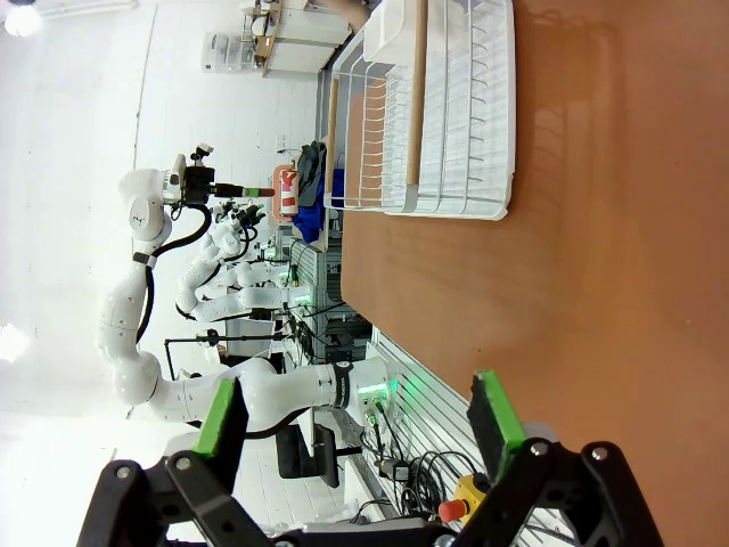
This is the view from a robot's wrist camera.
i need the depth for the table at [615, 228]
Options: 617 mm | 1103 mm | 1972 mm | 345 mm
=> 345 mm
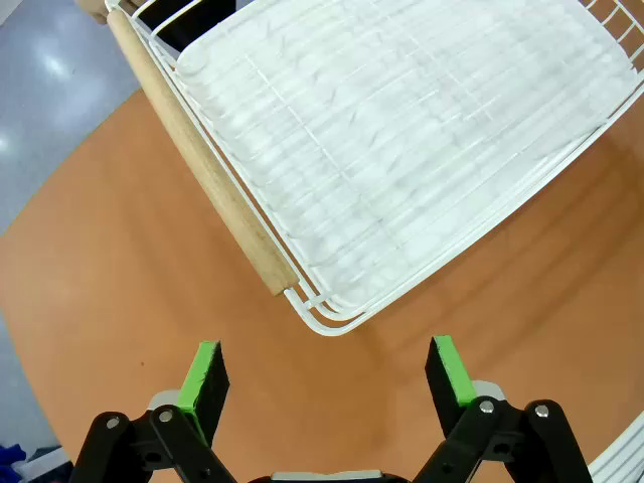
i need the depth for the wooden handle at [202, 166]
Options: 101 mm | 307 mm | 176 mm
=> 176 mm
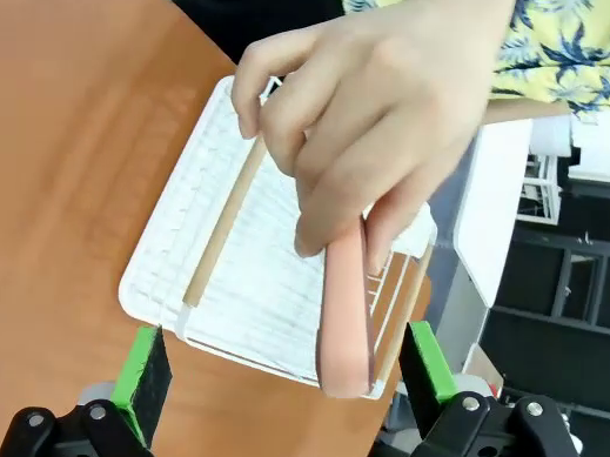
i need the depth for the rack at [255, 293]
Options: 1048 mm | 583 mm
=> 583 mm
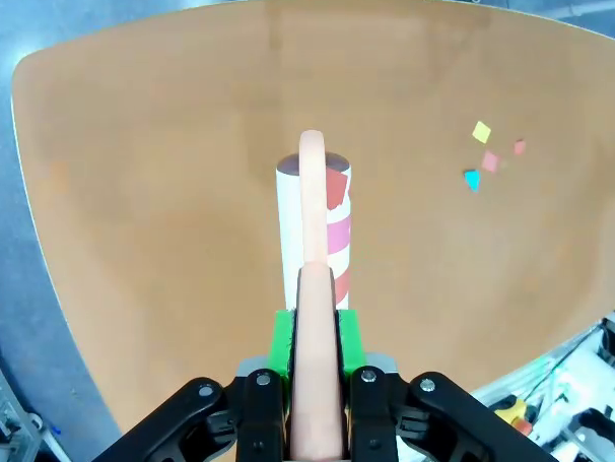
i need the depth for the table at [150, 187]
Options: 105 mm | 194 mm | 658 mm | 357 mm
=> 357 mm
